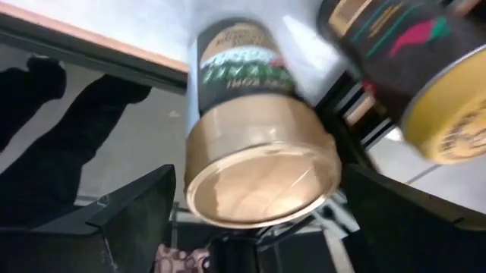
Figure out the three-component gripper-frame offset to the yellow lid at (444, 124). 57 mm right, then 31 mm up, then 18 mm back
